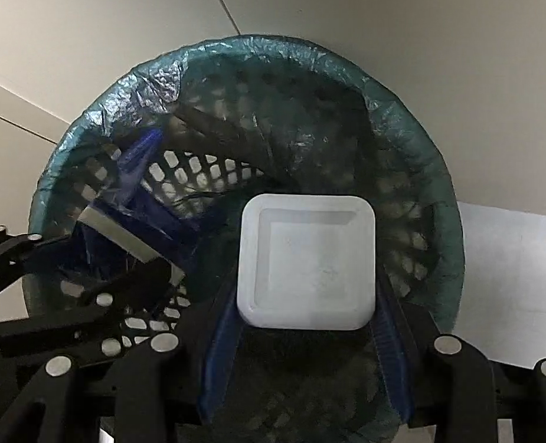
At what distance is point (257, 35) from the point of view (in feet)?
0.68

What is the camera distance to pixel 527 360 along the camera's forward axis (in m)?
0.58

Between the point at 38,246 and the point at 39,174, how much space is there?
47.5 centimetres

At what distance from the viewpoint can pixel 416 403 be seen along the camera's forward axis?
6.3 centimetres

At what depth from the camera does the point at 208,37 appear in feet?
0.73

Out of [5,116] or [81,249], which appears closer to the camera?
[81,249]

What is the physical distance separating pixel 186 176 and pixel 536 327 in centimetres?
71.1

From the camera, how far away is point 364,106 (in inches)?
7.75

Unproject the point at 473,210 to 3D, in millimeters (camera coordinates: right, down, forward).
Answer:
(382, -14, 622)

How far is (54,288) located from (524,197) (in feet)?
1.96

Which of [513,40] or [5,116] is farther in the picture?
[5,116]

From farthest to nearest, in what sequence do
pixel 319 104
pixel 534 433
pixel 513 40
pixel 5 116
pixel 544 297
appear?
pixel 544 297 > pixel 5 116 > pixel 319 104 > pixel 513 40 > pixel 534 433

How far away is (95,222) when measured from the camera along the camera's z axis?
0.19 metres

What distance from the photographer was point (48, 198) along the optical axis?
226 millimetres

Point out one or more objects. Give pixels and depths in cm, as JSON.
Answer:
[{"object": "bottle", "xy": [307, 262], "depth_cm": 10.3}, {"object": "bin", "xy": [442, 178], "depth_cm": 17.9}]

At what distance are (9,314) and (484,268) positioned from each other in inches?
34.90

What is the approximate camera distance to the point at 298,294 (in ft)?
0.33

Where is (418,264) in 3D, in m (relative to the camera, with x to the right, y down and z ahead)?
(0.085, 0.027, 0.204)
